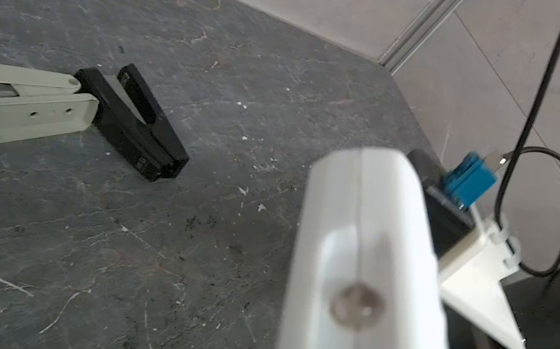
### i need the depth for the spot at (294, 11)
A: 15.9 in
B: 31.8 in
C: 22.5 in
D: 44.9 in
B

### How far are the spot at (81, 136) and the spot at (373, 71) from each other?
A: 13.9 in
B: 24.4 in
B

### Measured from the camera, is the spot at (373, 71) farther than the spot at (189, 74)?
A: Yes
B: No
A

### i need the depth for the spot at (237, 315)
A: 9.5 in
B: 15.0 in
B

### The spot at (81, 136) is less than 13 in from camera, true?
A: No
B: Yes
A

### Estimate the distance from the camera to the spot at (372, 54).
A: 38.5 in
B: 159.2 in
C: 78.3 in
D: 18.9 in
A

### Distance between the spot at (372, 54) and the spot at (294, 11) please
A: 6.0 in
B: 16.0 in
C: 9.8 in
C

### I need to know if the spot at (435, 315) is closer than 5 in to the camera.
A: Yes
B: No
A

